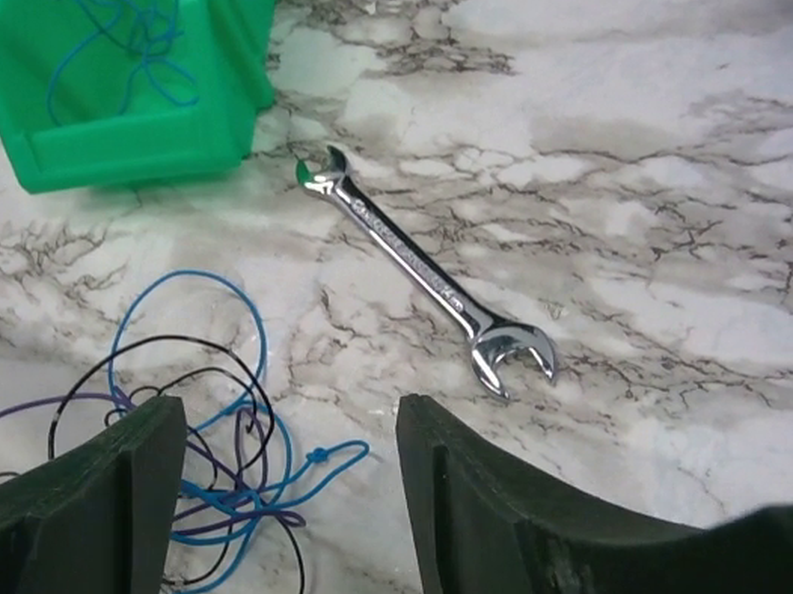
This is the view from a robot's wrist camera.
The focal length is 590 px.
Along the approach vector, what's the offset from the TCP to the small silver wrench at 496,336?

59 mm more.

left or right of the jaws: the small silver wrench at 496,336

The answer is right.

